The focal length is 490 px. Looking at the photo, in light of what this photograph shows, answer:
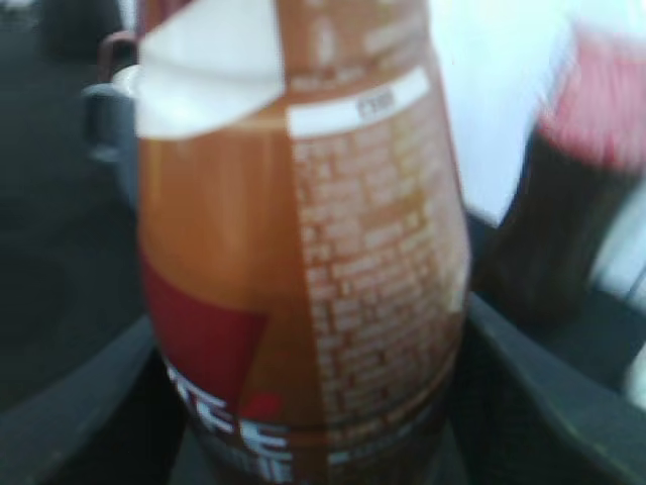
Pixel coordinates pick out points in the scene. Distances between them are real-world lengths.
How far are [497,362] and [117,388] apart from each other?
62 mm

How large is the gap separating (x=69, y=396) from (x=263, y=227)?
0.04m

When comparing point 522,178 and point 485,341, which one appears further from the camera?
point 522,178

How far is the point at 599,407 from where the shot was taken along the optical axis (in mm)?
71

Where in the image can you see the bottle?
(302, 252)

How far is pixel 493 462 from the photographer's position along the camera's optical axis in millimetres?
89

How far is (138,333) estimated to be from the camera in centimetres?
9.1

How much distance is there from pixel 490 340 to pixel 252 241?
4.9cm

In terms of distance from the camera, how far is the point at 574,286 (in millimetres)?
318

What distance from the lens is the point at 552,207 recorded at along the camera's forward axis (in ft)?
0.97

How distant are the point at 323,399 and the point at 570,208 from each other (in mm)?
263

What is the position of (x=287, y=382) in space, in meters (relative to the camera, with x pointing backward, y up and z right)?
(-0.072, -0.023, -0.006)

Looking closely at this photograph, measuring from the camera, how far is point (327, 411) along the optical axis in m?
0.08

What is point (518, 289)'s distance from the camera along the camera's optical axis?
330 millimetres

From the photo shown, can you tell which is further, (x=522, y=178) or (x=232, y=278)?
(x=522, y=178)

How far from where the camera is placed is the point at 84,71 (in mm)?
544

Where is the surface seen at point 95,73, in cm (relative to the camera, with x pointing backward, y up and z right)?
(-54.4, 16.4, -25.0)
